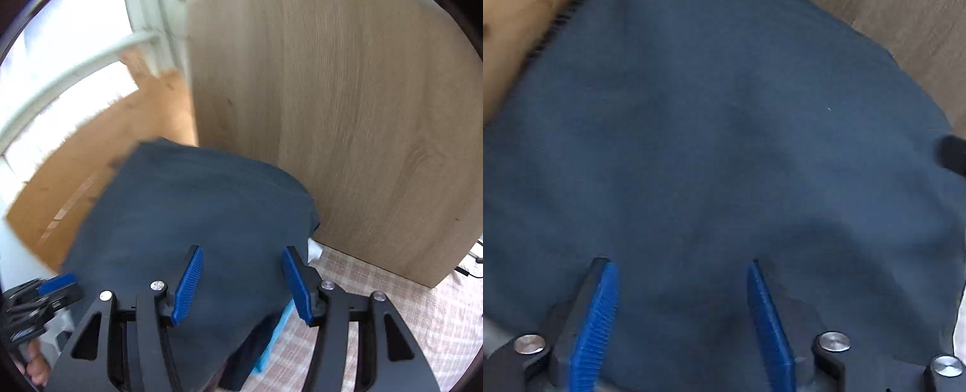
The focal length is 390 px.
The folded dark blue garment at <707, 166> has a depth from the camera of 5.6 inches.
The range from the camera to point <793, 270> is 5.4 inches.
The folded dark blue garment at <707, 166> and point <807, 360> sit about 3.4 inches from each other.
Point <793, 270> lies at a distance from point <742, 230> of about 0.9 inches.
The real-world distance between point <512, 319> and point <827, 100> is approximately 6.3 inches.
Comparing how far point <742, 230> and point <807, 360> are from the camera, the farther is point <742, 230>.
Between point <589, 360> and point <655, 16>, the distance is 5.9 inches.
